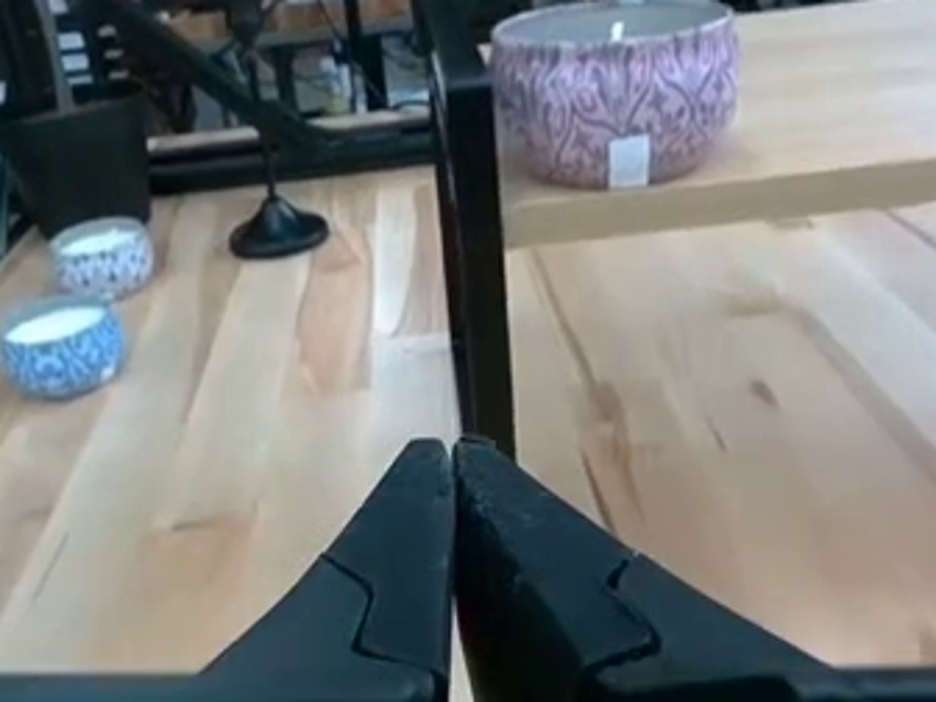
2.4cm wide hole, the small patterned bowl @ <59, 335> pass or not
Return a boolean.
false
